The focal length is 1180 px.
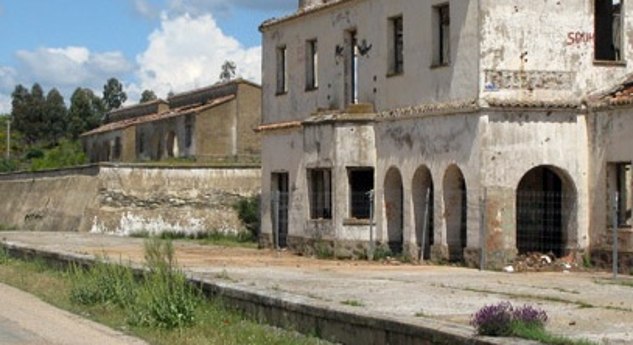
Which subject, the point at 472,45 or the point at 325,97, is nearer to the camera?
the point at 472,45

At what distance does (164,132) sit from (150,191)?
14336 mm

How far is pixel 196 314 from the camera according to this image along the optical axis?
17.8 metres

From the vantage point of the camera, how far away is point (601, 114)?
26166 millimetres

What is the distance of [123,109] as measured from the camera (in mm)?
71867

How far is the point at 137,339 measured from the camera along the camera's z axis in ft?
53.3

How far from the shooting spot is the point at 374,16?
31.5m

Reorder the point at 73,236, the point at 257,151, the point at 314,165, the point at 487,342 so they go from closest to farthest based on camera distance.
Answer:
the point at 487,342
the point at 314,165
the point at 73,236
the point at 257,151

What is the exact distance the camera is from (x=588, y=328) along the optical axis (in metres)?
14.0

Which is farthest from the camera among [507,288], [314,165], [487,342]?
[314,165]

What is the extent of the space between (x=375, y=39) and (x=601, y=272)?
9601 millimetres

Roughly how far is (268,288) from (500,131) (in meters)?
8.65

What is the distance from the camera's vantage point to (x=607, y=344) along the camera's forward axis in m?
12.3

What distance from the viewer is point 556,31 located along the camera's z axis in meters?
26.8

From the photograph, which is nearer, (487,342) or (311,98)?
(487,342)

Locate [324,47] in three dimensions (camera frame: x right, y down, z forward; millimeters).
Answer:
(228, -3617, 34436)

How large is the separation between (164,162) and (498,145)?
877 inches

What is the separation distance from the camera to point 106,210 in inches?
1711

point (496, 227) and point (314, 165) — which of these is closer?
point (496, 227)

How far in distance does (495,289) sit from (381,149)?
10788mm

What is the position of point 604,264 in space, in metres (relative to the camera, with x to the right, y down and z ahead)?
(6.32, 2.03, 25.84)

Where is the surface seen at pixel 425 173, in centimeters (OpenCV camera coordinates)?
(268, 2, 2908)

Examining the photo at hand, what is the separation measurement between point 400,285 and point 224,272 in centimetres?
408
